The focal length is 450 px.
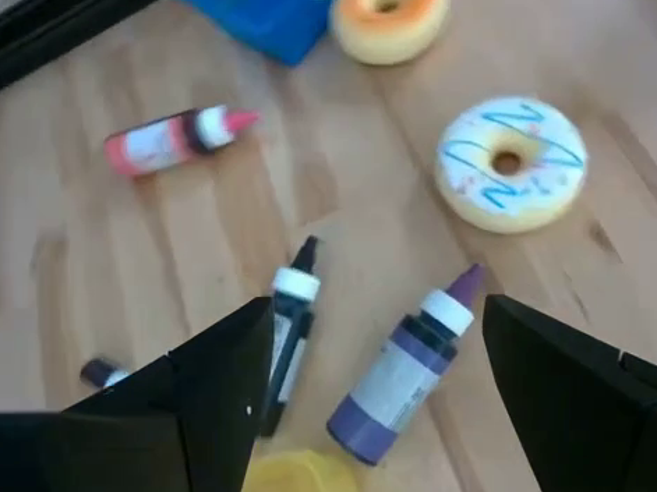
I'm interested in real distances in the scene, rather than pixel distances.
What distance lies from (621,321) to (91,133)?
0.42 m

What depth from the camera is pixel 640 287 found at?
23.5cm

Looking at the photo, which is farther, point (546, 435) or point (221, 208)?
point (221, 208)

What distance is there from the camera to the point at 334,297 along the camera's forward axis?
0.29 m

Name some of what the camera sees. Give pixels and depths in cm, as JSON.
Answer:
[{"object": "purple bottle", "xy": [401, 372], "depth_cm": 23.0}]

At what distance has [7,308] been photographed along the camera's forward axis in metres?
0.37

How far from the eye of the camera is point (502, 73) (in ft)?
0.97

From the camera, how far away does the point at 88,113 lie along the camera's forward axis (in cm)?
41.0

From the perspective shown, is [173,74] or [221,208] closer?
[221,208]

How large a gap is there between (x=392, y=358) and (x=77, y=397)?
235 millimetres

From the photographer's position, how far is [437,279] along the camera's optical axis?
0.27 meters

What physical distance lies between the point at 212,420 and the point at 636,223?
0.857 ft

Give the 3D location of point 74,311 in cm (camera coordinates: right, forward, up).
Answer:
(-19.2, 35.0, -5.0)

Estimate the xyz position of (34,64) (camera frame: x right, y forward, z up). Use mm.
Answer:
(-285, 448, 176)

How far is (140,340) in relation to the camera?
324mm

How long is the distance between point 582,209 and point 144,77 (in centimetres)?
36.3

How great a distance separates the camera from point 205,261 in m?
0.33

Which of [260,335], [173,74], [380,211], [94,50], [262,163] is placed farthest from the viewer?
[94,50]
